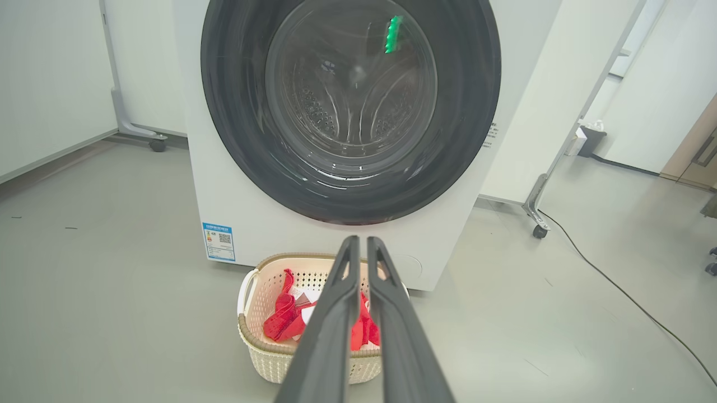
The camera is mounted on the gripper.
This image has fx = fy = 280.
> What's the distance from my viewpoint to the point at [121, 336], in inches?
Looking through the camera, the point at [121, 336] is about 17.7 inches away.
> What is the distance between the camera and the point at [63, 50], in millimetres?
The camera is separated from the point at [63, 50] by 727 millimetres.
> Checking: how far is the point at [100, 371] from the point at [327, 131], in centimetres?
The real-world distance between the point at [100, 371] and the point at [327, 131] is approximately 52.6 centimetres.
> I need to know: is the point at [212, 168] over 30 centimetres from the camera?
yep
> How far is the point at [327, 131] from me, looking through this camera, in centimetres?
The z-distance from the camera to the point at [327, 131] is 47.6 centimetres.
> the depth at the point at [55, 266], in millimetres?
Measured from the camera, the point at [55, 266] is 513 millimetres away.
